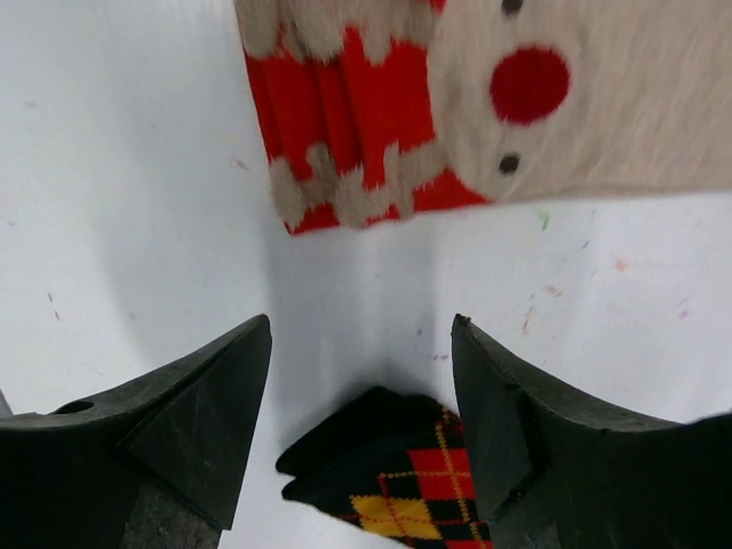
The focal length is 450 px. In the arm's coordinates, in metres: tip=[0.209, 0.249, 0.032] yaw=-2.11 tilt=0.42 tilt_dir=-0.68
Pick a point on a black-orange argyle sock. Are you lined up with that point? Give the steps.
Black-orange argyle sock: pixel (382, 466)
Spot straight below the gripper: (357, 292)
Offset right in the image ≈ 0.009 m
Offset up in the image ≈ -0.083 m
Image right, in the arm's axes = (cos(yaw), sin(yaw)) = (cos(-2.11), sin(-2.11)) = (-0.513, -0.858)
Image up, in the arm's axes = (-sin(yaw), cos(yaw)) = (0.858, -0.513)
Move = offset right · image right + offset up · image up = 0.009 · (-0.513, -0.858) + (-0.083) · (0.858, -0.513) = (-0.076, 0.035) m
New position = tip + move = (0.209, 0.249) + (-0.076, 0.035) = (0.133, 0.284) m
Length of the move = √((-0.076)² + 0.035²) = 0.084 m
Lined up (within 0.02 m)? 0.084 ≥ 0.02, so no
